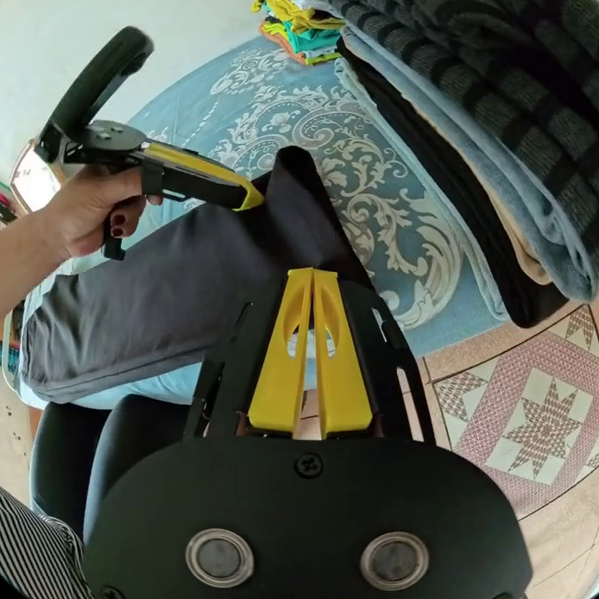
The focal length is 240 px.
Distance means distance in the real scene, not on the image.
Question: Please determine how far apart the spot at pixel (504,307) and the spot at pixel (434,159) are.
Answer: 0.117m

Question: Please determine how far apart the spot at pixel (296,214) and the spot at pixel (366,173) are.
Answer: 0.082m

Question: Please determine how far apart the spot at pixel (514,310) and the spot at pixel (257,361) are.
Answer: 0.142m

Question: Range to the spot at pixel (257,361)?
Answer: 0.076m

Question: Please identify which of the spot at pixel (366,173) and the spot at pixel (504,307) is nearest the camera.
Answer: The spot at pixel (504,307)

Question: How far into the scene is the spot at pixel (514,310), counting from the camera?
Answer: 0.107m

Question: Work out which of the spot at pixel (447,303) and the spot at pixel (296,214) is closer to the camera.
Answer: The spot at pixel (447,303)

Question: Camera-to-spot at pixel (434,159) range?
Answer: 0.135m

